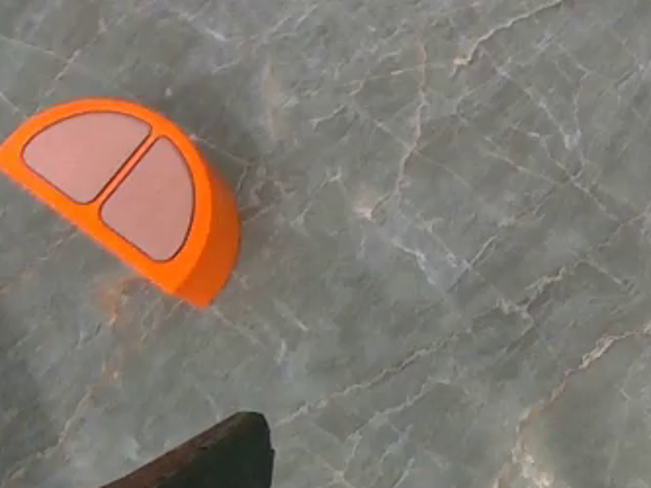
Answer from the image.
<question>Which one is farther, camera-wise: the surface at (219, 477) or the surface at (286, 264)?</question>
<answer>Ranking the surface at (219, 477) and the surface at (286, 264) by depth, the farther comes out as the surface at (286, 264).</answer>
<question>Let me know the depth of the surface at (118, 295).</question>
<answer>The surface at (118, 295) has a depth from the camera of 11.0 inches.</answer>
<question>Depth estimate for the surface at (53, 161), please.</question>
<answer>The range from the camera to the surface at (53, 161) is 10.1 inches.</answer>
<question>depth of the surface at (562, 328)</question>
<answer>From where the picture was taken, the surface at (562, 328) is about 10.0 inches away.</answer>
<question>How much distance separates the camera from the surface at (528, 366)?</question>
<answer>The range from the camera to the surface at (528, 366) is 10.0 inches.</answer>
